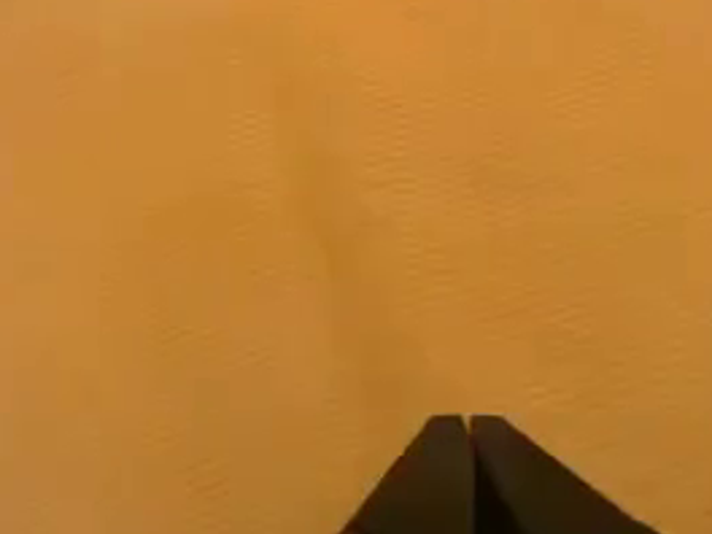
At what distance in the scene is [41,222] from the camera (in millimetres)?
168

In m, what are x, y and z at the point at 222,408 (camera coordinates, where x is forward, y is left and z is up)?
(0.147, 0.022, -0.024)

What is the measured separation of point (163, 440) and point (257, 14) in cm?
8.4

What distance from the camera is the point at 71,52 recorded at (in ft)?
0.592

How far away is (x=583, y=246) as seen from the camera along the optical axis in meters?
0.143

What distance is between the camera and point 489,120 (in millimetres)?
155

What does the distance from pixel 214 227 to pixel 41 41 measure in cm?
6.0

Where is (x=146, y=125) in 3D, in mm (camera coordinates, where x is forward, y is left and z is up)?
(170, 40, 27)

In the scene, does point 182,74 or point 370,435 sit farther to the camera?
point 182,74

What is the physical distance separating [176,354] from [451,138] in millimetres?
61

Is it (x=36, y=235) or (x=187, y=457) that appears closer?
(x=187, y=457)

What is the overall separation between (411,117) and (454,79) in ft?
0.035

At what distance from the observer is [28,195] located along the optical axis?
0.171m

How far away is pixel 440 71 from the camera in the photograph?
16.0cm

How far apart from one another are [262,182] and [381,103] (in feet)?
0.085

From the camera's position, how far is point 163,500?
144 millimetres

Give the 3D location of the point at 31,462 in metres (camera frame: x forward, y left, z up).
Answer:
(0.151, 0.055, -0.034)

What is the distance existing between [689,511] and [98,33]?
0.465ft

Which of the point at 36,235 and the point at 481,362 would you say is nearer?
the point at 481,362

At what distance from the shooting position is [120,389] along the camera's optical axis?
152 mm

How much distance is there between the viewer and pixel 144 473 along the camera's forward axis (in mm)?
146
